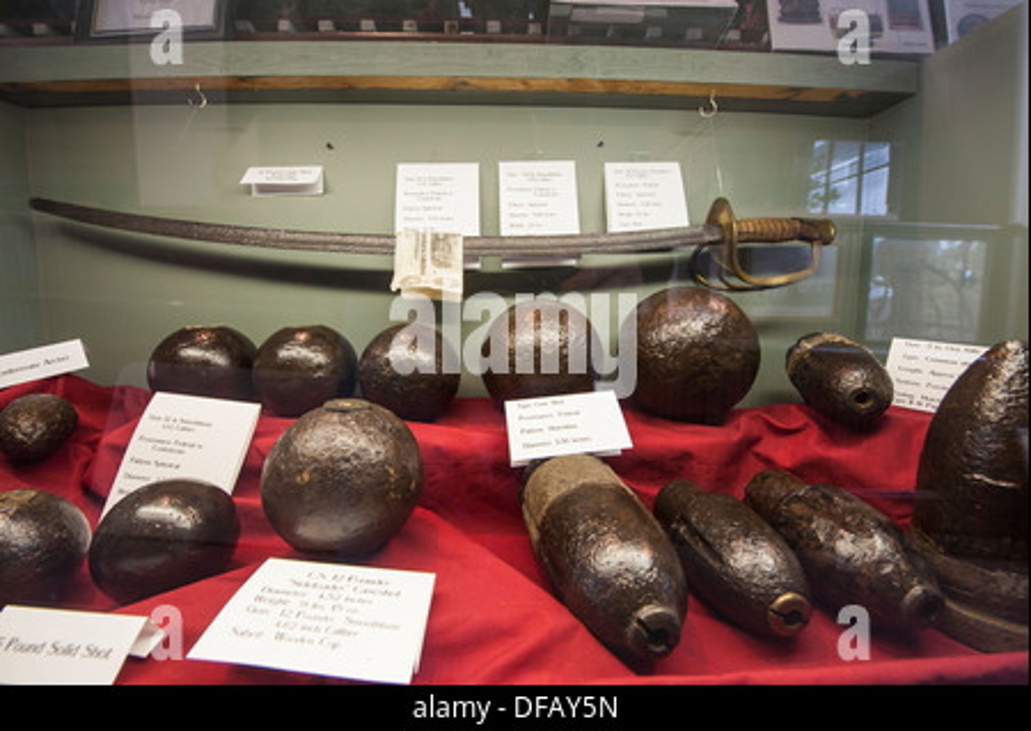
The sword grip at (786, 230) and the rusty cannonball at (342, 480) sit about 0.571 meters from each other.
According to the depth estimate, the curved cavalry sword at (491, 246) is 0.714 meters from the camera.
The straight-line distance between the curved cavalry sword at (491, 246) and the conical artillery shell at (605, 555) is 0.421 meters.
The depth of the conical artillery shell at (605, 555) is 0.400 meters.
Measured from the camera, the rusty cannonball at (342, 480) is 0.434 meters away.
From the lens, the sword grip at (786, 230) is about 0.708 meters away.
